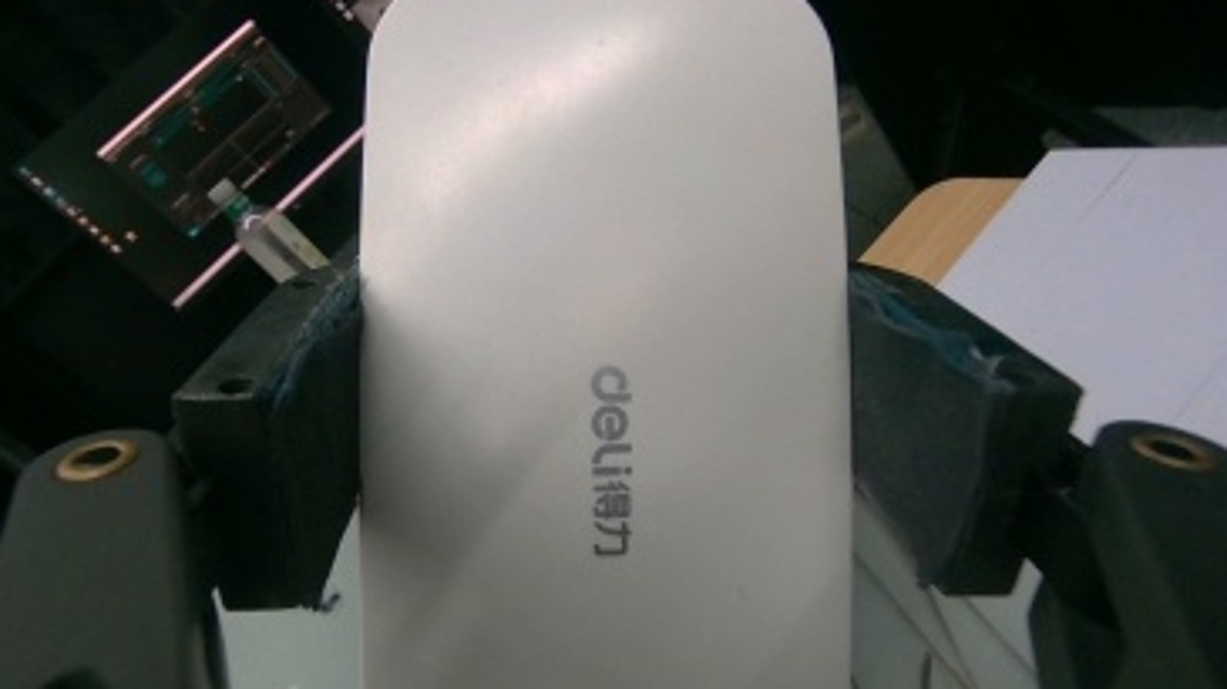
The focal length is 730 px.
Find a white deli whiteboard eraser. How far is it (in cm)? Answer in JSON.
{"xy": [603, 374], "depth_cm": 9.2}
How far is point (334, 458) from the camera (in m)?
0.086
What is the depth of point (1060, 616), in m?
0.065
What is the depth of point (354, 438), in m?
0.093
